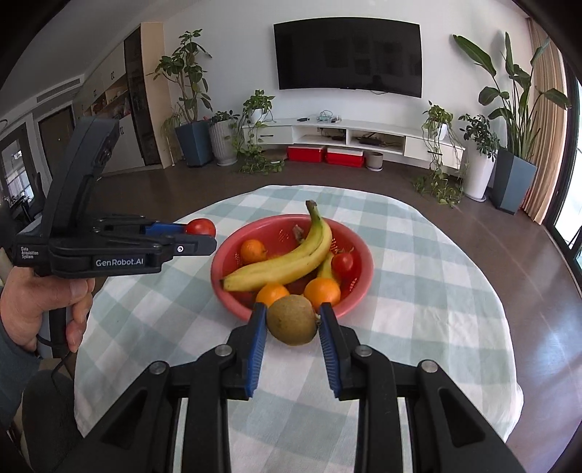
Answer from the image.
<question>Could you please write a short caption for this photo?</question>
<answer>A gripper holds a round fruit above a table with a bowl of fruit in a living room.</answer>
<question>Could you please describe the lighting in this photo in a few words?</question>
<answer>Bright, soft indoor light</answer>
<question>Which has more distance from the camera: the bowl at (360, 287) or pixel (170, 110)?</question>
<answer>pixel (170, 110)</answer>
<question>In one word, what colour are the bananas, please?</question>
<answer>Yellow</answer>
